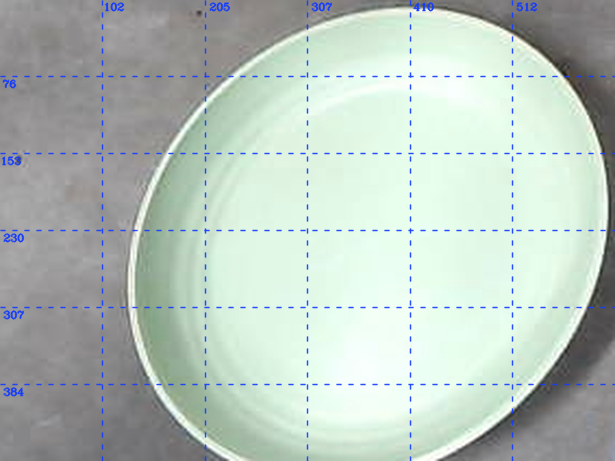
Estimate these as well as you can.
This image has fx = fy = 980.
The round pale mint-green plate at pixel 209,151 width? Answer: 195 mm
